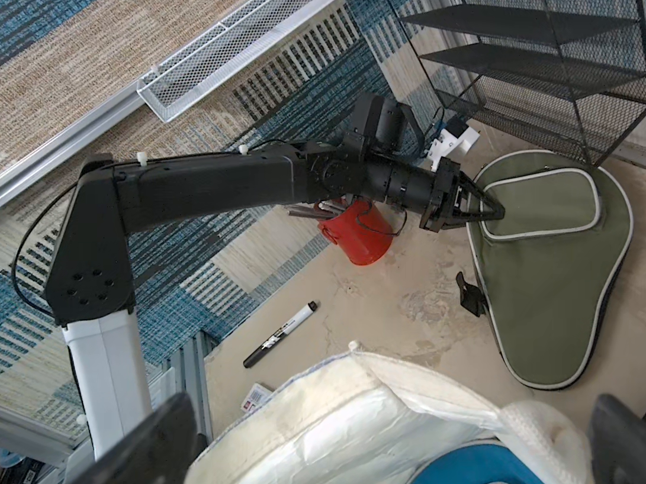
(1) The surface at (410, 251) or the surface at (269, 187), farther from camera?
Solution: surface at (410, 251)
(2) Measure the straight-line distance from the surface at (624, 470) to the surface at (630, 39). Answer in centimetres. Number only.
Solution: 50.4
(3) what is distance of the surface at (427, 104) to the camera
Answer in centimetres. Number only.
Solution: 80.0
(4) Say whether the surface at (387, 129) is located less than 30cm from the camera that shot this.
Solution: no
